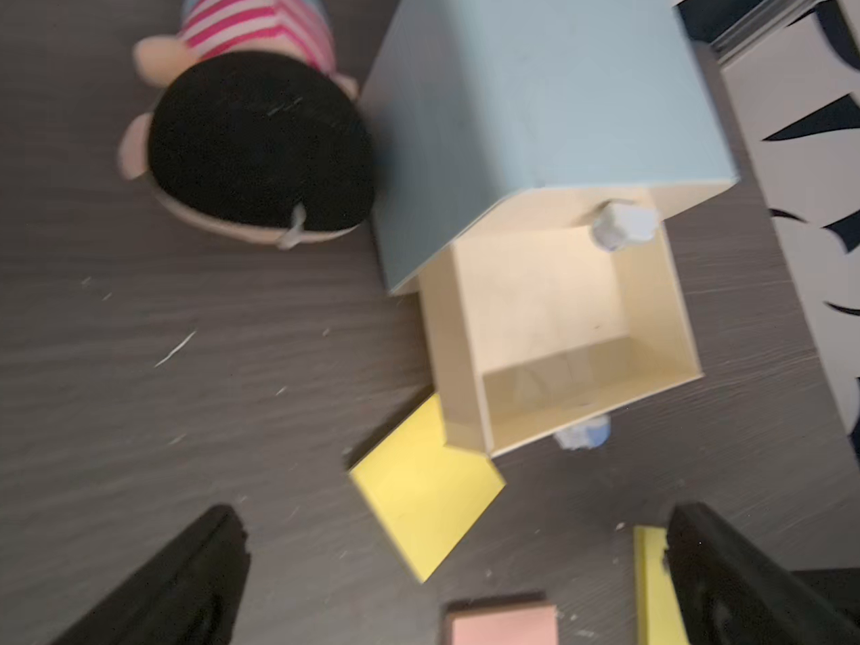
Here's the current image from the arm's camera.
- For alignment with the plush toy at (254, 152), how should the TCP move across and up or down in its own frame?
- Left: 9.0 cm, up: 4.0 cm
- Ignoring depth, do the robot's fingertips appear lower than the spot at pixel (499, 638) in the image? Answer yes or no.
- No
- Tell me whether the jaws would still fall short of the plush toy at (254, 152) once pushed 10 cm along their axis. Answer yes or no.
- Yes
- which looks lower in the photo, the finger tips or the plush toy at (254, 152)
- The finger tips
